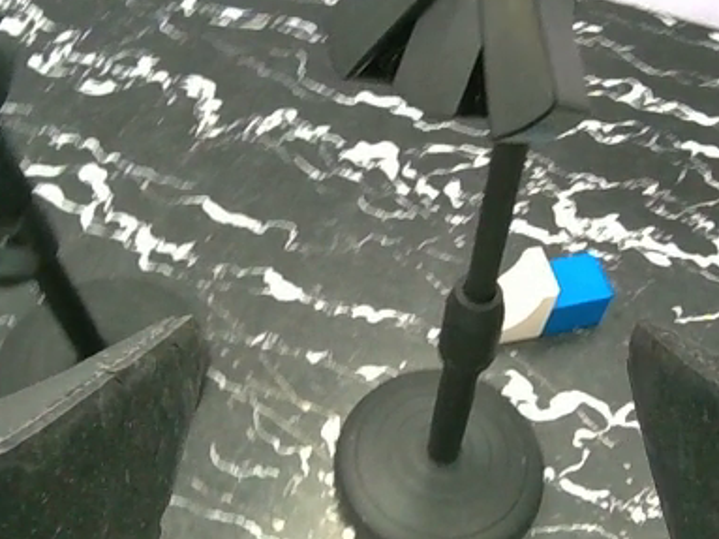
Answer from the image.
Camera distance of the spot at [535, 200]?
0.501 m.
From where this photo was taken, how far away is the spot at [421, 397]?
I'd estimate 0.411 m.
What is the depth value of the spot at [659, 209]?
That's 0.496 m.
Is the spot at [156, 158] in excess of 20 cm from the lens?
Yes
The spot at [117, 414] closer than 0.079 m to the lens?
No
